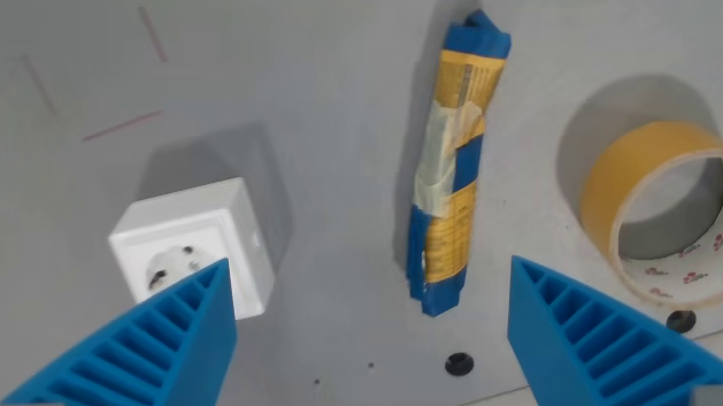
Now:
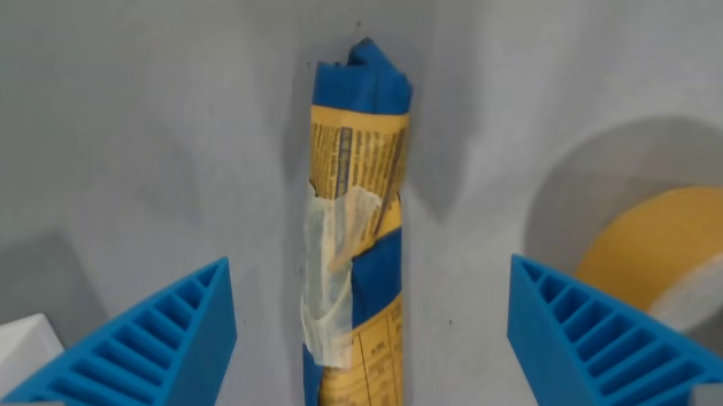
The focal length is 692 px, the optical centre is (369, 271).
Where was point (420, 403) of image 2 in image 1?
[476, 256]
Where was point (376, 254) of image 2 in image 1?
[469, 148]
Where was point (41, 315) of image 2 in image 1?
[241, 178]
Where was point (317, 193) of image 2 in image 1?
[443, 105]
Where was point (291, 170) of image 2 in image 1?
[416, 91]
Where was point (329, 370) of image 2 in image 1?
[434, 219]
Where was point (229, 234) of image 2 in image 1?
[369, 130]
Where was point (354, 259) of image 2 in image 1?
[457, 149]
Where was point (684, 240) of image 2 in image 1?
[659, 151]
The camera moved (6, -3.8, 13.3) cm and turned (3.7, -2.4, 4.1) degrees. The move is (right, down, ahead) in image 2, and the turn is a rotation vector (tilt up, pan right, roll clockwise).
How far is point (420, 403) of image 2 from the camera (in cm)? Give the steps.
Same point in image 1: (476, 256)
Lens distortion: small
With the camera's turn undone = (476, 256) rotated by (-3.7, 2.4, -4.1) degrees = (506, 292)
Parallax in y = 292 - 403 = -111 px
Pixels from centre = 292 - 271 = 21 px
Depth = (focal length × move down - pixels from centre × move ahead) / parallax = (692 × (-3.8) - 21 × 13.3) / (-111) = (-2629.6 - 279.3) / (-111) = -2908.9 / (-111) = 26.2 cm
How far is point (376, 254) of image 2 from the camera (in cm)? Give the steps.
Same point in image 1: (469, 148)
Lens distortion: small
With the camera's turn undone = (469, 148) rotated by (-3.7, 2.4, -4.1) degrees = (490, 185)
Parallax in x = 490 - 376 = 114 px
Pixels from centre = 490 - 369 = 121 px
Depth = (focal length × move right - pixels from centre × move ahead) / parallax = (692 × 6 - 121 × 13.3) / 114 = (4152 - 1609.3) / 114 = 2542.7 / 114 = 22.3 cm
